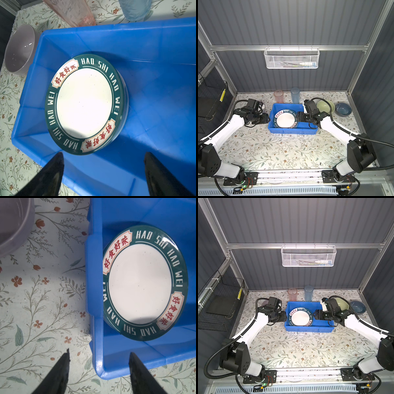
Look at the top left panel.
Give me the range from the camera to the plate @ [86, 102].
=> 10.0 inches.
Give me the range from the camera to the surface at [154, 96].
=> 8.4 inches.
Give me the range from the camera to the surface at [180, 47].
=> 6.3 inches.
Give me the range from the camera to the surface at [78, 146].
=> 9.1 inches.
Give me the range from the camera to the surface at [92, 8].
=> 13.1 inches.
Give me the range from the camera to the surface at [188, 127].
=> 7.0 inches.
